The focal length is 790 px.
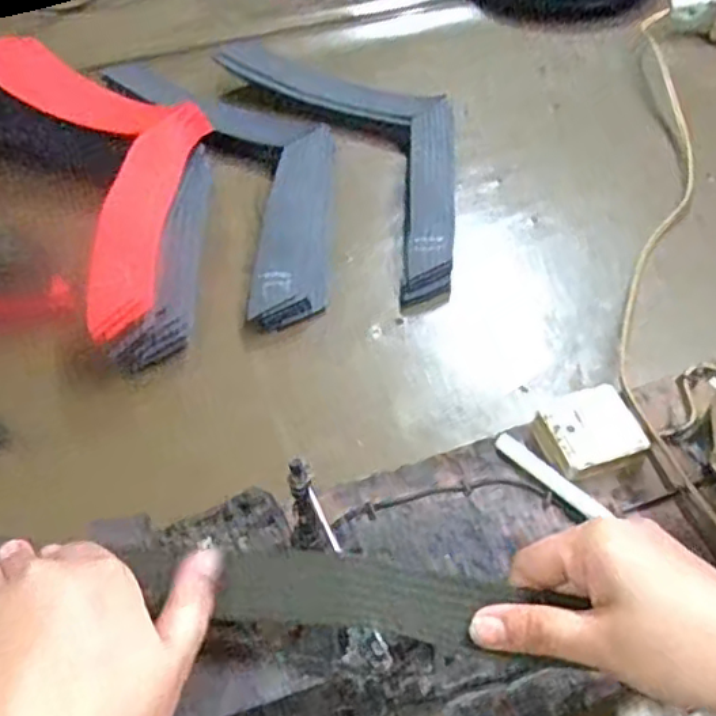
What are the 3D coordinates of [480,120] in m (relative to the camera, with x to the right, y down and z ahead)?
(0.107, -0.208, 0.700)

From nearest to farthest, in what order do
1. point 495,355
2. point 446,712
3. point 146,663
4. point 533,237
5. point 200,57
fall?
point 146,663 → point 446,712 → point 495,355 → point 533,237 → point 200,57

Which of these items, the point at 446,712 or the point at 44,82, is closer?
the point at 446,712

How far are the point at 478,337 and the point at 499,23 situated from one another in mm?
419

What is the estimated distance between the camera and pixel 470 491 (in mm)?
418

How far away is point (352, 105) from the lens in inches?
27.13

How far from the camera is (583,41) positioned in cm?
76.8

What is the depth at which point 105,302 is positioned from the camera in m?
0.490

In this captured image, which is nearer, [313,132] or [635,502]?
[635,502]

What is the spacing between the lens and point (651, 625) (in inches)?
10.97

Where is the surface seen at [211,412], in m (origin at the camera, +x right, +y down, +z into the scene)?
(-0.094, 0.035, 0.506)

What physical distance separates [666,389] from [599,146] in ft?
0.957

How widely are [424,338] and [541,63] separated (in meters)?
0.360

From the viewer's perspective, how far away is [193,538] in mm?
388

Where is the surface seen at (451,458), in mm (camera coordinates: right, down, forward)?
(52, 55, 432)

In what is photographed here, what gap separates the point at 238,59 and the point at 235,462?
1.386 ft

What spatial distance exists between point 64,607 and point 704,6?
0.767 m

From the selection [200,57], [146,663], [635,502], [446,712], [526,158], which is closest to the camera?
[146,663]

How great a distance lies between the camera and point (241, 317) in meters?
0.558

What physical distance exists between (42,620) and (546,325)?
37.2 centimetres

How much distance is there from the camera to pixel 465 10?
82.1 centimetres

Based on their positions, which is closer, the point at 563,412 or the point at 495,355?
the point at 563,412

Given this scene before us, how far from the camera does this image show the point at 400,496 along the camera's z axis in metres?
0.417
